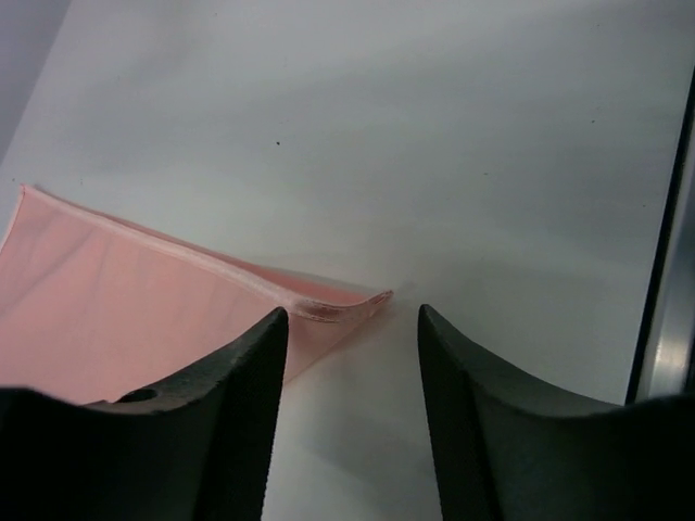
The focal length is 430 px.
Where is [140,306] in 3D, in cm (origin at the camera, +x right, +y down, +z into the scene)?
(-12.9, 2.7, 25.7)

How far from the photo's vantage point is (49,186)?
0.413m

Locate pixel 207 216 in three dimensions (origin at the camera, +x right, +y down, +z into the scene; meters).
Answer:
(-0.084, -0.026, 0.245)

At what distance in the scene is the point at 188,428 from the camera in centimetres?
6.1

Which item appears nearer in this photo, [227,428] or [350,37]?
[227,428]

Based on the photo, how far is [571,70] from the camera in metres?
0.147

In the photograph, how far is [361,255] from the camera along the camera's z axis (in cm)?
17.6

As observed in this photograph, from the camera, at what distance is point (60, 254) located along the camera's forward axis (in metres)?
0.349

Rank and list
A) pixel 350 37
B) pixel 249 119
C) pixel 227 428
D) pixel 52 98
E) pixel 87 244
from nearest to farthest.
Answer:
1. pixel 227 428
2. pixel 350 37
3. pixel 249 119
4. pixel 87 244
5. pixel 52 98

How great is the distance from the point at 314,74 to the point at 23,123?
511 mm

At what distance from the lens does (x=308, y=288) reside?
7.33 inches

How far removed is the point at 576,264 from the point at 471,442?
7.7 cm

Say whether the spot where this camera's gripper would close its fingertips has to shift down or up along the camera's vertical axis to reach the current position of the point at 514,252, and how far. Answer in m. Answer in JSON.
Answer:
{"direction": "up", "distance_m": 0.022}

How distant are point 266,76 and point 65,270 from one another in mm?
225

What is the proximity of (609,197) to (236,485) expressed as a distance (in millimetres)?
129

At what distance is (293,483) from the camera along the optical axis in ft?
0.535

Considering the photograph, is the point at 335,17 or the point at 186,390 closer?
the point at 186,390

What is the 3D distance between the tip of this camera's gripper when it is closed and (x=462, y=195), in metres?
0.061

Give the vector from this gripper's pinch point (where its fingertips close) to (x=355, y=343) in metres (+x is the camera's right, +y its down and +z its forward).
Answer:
(0.002, 0.013, 0.016)

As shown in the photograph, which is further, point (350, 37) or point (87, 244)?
point (87, 244)

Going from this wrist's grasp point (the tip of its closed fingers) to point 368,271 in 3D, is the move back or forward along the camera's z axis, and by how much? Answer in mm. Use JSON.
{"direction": "forward", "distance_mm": 22}

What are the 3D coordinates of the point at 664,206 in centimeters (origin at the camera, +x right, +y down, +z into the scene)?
(8.9, -1.6, 12.0)

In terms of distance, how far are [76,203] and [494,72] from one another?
353 millimetres

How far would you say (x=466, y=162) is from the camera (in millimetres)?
160

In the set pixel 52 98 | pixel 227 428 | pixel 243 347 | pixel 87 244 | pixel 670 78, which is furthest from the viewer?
pixel 52 98

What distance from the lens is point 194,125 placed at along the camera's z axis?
28.3 centimetres

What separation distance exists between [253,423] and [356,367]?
0.225 ft
